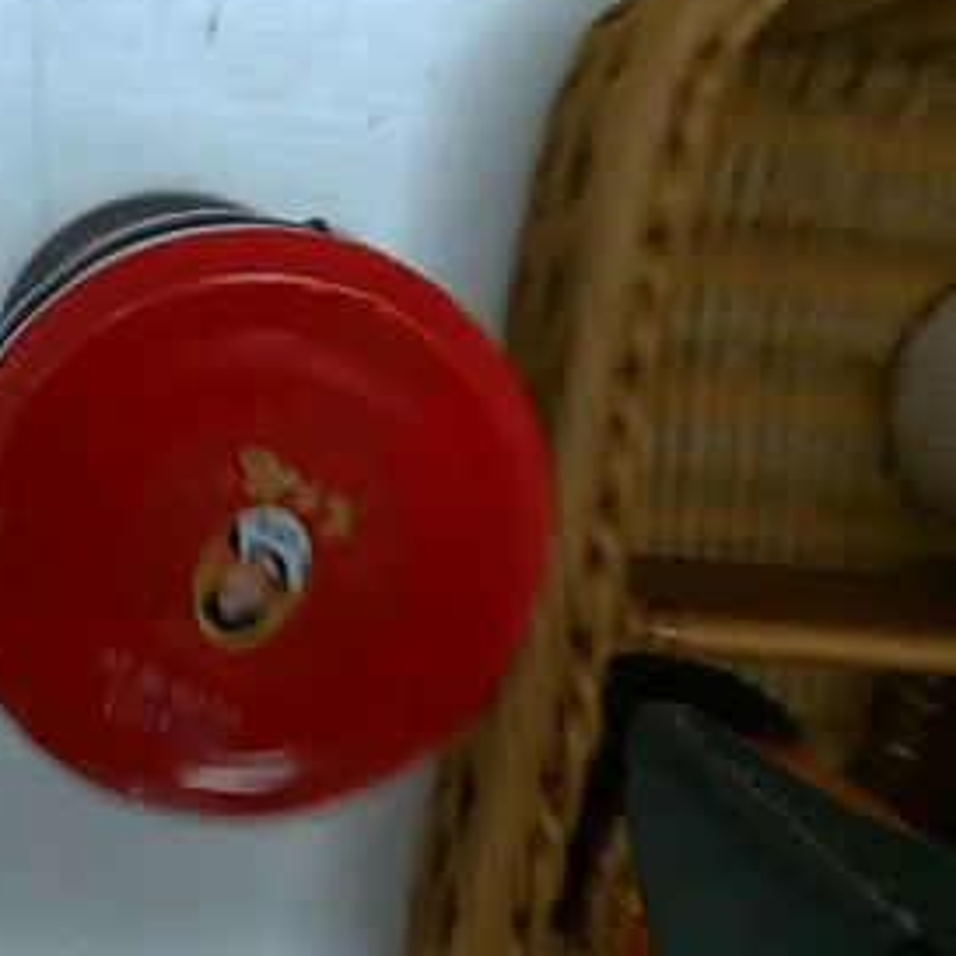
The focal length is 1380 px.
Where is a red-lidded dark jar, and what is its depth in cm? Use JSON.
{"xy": [246, 527], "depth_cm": 14.6}
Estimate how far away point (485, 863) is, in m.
0.255
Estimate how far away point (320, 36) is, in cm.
25.8
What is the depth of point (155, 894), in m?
0.306
